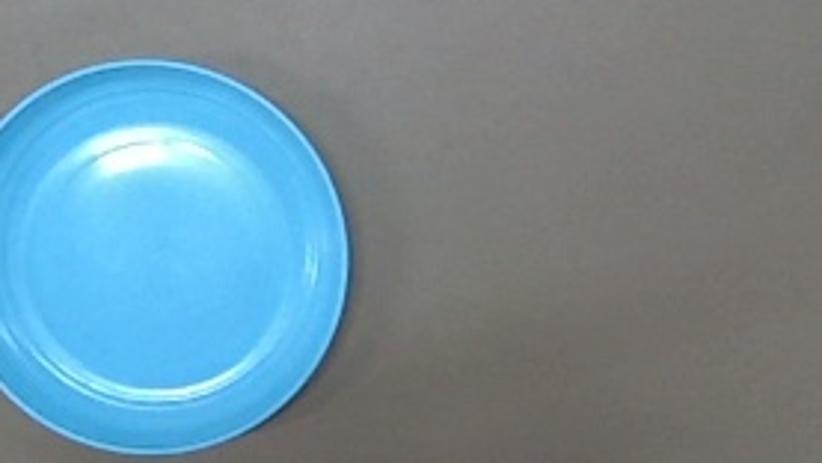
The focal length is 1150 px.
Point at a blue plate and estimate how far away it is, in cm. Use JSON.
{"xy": [149, 244], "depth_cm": 59.0}
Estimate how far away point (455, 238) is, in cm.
60.2
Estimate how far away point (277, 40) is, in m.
0.59
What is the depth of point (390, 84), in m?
0.59
